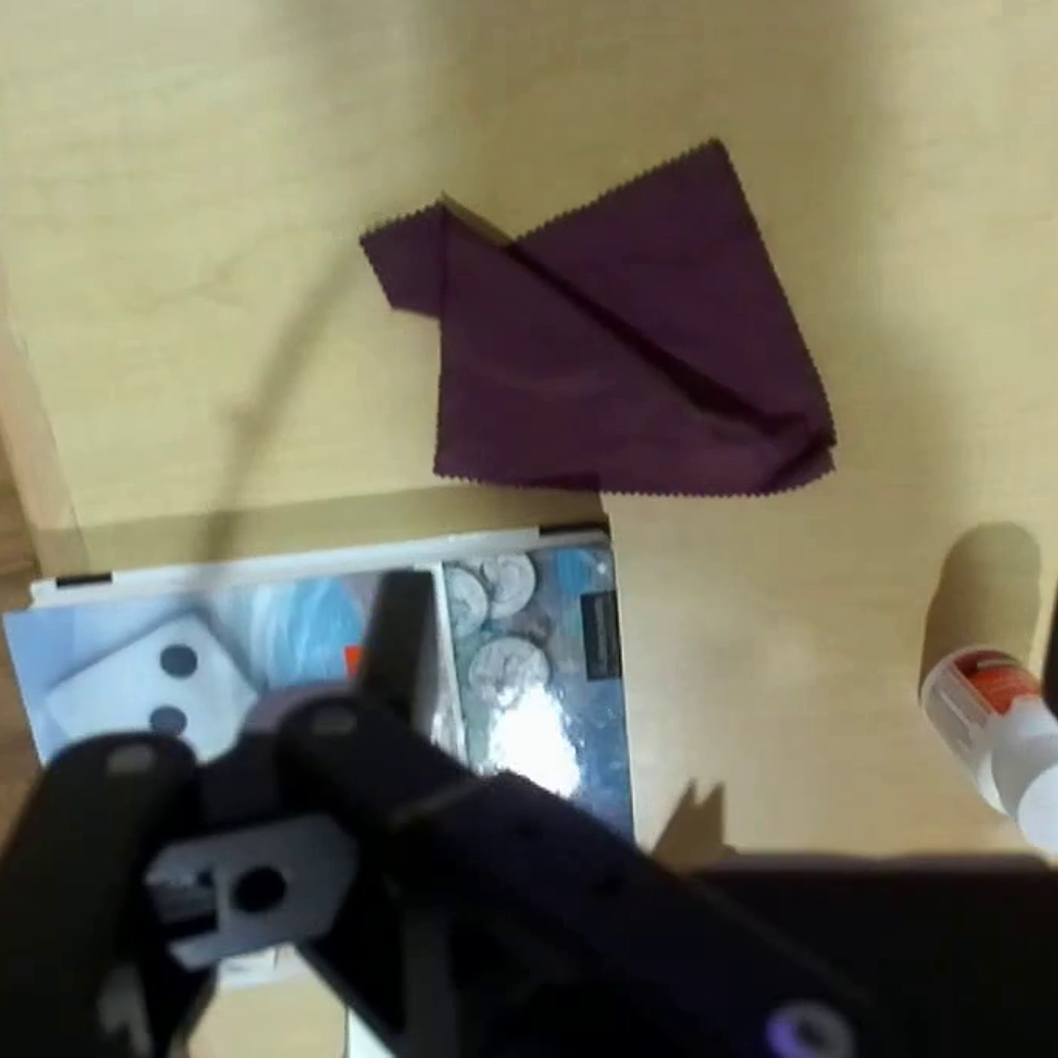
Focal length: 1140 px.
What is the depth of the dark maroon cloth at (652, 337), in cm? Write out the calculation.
Real size ≈ 14.3 cm
Opposite edges: (439, 386), (788, 307)
Size in the image = √((788 − 439)² + (386 − 307)²) = 358 px
Depth = focal length × real size ÷ size in the image = 1140 × 14.3 ÷ 358 = 45.5 cm
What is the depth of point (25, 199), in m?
0.414
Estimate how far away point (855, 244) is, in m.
0.449
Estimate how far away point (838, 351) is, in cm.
46.4
